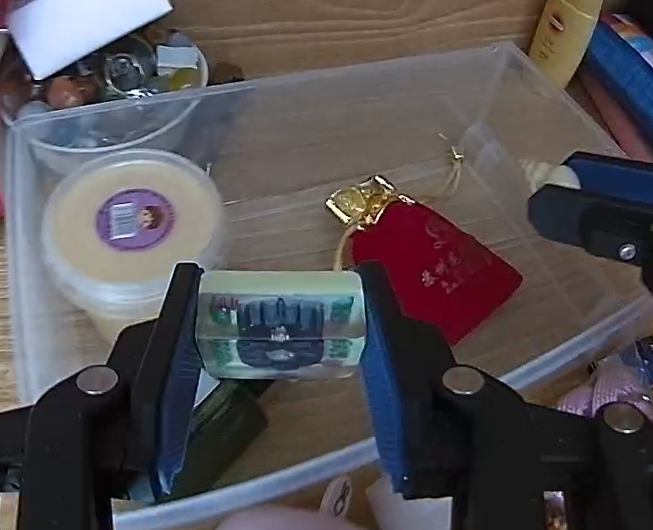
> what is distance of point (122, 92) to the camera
Somewhere near 220 mm.
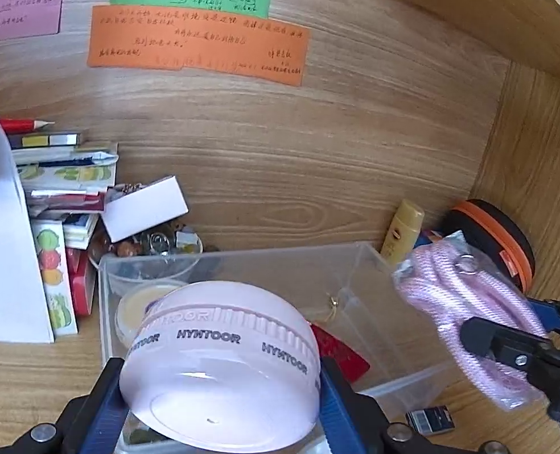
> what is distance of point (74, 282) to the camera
Somewhere near 242 mm.
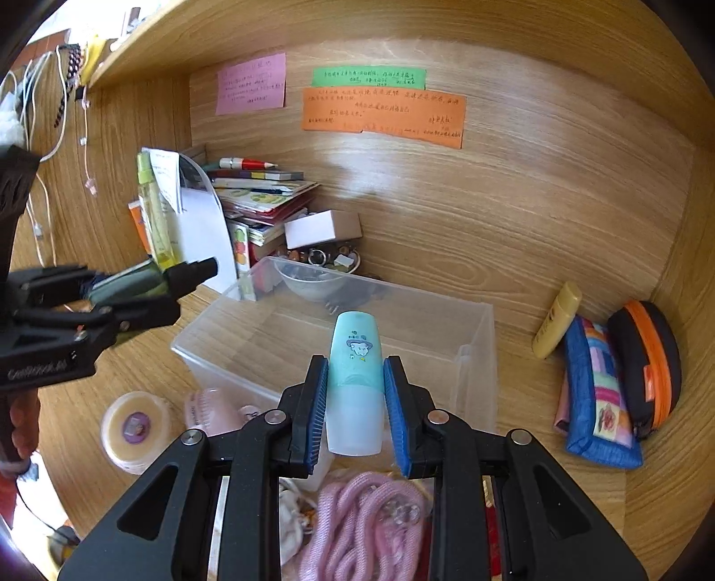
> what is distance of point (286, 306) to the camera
Somewhere near 346 mm.
